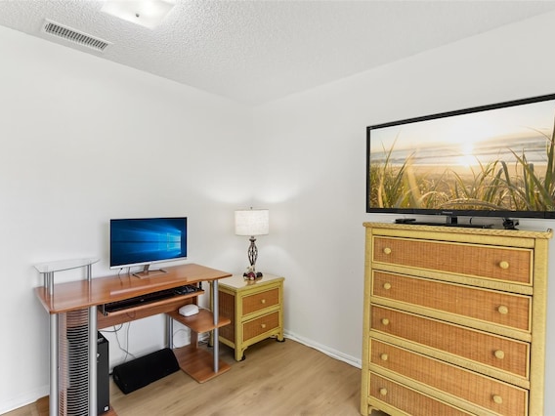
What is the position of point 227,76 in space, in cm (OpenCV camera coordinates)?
(-45, -118, 273)

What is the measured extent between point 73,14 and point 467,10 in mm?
2337

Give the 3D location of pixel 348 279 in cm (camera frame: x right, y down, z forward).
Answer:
(62, 63, 272)

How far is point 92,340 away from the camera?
1835 mm

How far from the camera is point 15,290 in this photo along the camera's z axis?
2025 millimetres

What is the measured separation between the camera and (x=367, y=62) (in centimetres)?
247

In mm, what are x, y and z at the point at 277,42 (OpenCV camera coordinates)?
(2, -1161, 2145)

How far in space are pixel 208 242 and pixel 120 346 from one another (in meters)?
1.17

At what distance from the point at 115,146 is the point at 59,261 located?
0.98m

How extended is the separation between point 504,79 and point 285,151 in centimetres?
186

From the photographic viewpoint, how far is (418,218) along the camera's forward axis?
2293 millimetres

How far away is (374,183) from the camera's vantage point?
94.3 inches

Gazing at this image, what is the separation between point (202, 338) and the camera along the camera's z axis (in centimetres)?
304

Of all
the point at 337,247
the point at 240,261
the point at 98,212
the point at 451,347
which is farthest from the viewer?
the point at 240,261

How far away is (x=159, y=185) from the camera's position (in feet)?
9.06

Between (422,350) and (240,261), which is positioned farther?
(240,261)

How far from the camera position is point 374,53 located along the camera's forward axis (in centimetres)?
231

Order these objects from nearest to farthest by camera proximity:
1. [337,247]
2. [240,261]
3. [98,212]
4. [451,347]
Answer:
[451,347] < [98,212] < [337,247] < [240,261]

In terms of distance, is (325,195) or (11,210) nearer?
(11,210)

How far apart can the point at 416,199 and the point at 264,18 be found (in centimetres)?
157

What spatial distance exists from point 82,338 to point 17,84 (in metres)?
1.76

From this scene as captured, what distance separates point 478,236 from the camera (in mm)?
1660

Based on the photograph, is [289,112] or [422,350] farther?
[289,112]
